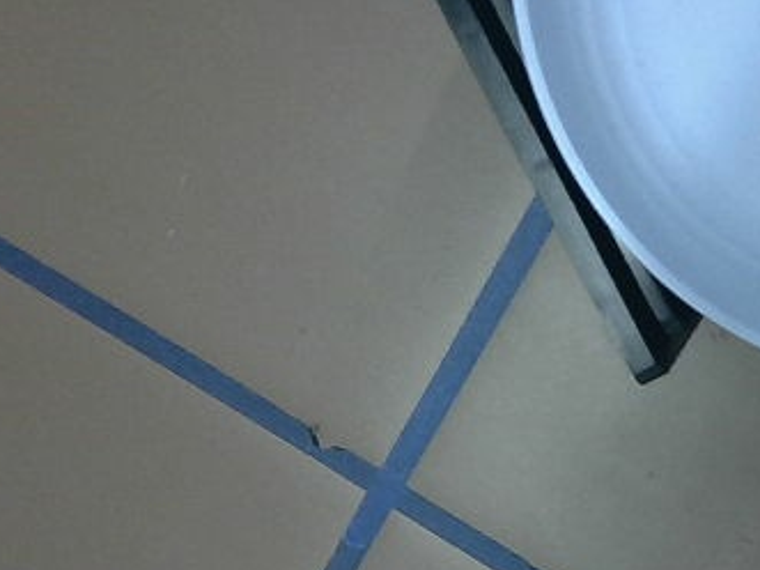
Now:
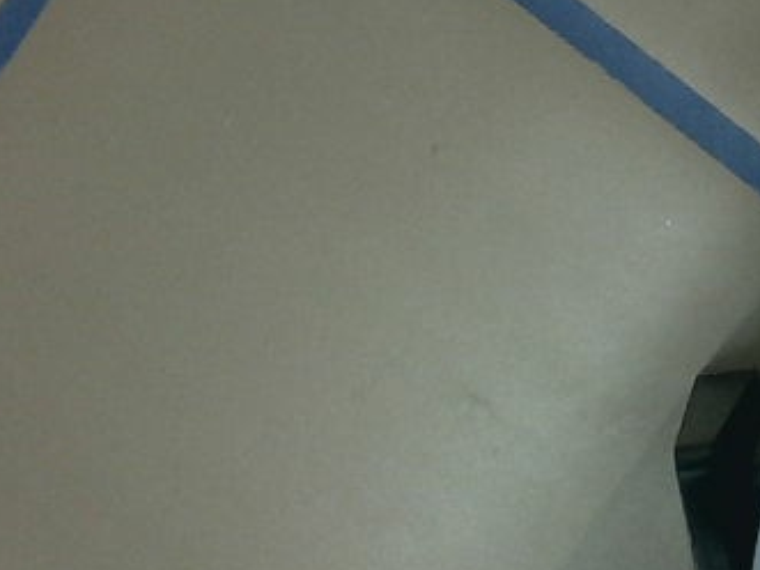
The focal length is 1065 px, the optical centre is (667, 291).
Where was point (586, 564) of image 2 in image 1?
[462, 96]
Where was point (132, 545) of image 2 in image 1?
[109, 136]
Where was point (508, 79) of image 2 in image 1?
out of view
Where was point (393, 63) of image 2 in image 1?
out of view
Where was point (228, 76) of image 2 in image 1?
out of view
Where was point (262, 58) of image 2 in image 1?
out of view
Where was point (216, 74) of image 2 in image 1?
out of view
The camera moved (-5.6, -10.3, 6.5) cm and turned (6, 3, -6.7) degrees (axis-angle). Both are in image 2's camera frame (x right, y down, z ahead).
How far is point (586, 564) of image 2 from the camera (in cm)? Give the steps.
Same point in image 1: (462, 96)
Lens distortion: small
Without the rotation = (462, 96) rotated by (-6, -3, 6.7) degrees = (425, 182)
Parallax in y = 182 - 564 = -382 px
Pixels from centre = 182 - 291 = -109 px
Depth = (focal length * move down - pixels from centre * move ahead) / parallax = (1065 * (-10.3) - (-109) * 6.5) / (-382) = (-10969.5 - (-708.5)) / (-382) = -10261 / (-382) = 26.9 cm
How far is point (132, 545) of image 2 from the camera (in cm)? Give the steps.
Same point in image 1: (109, 136)
Lens distortion: small
Without the rotation = (109, 136) rotated by (-6, -3, 6.7) degrees = (60, 177)
Parallax in y = 177 - 545 = -368 px
Pixels from centre = 177 - 291 = -114 px
Depth = (focal length * move down - pixels from centre * move ahead) / parallax = (1065 * (-10.3) - (-114) * 6.5) / (-368) = (-10969.5 - (-741)) / (-368) = -10228.5 / (-368) = 27.8 cm
